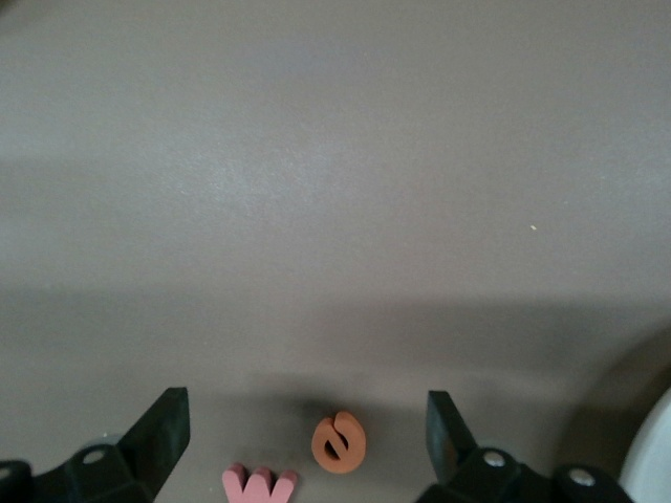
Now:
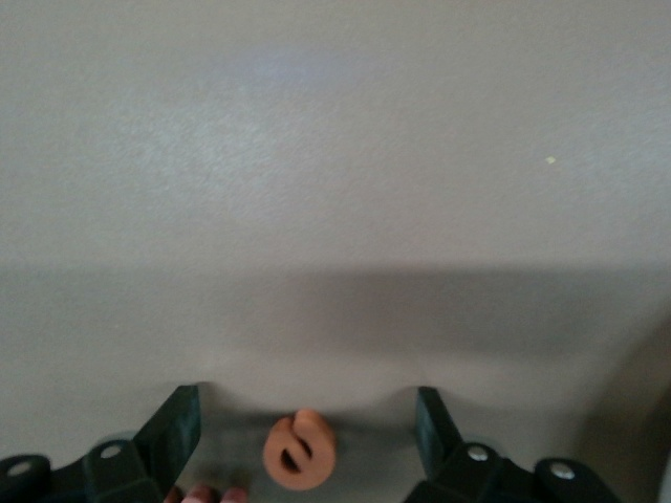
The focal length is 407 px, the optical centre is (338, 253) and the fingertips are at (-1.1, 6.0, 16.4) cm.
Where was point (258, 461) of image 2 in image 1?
[308, 448]
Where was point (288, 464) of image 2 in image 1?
[331, 452]
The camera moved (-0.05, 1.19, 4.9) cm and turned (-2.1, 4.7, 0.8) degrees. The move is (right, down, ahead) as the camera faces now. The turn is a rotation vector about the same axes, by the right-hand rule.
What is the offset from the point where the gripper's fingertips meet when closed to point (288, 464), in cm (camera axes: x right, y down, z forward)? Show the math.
Same point in image 1: (331, 452)
Lens distortion: small
Without the rotation = (331, 452) rotated by (2.1, -4.7, -0.8) degrees = (301, 435)
Parallax in y = 435 − 464 = -29 px
Pixels from centre = 435 − 253 = 182 px
Depth = (focal length × move down − pixels from centre × move ahead) / parallax = (407 × 1.19 − 182 × 4.9) / (-29) = (484.33 − 891.8) / (-29) = -407.47 / (-29) = 14.1 cm
Right of the camera = (x − centre x) × depth / focal length = (288 − 338) × 14.1 / 407 = -1.7 cm
Down from the camera = (y − centre y) × depth / focal length = (464 − 253) × 14.1 / 407 = 7.3 cm
From the fingertips = (right, down, depth) − fingertips = (-1.7, 7.3, 14.1) − (-1.1, 6.0, 16.4) = (-0.6, 1.3, -2.3) cm
Between the fingers? maybe
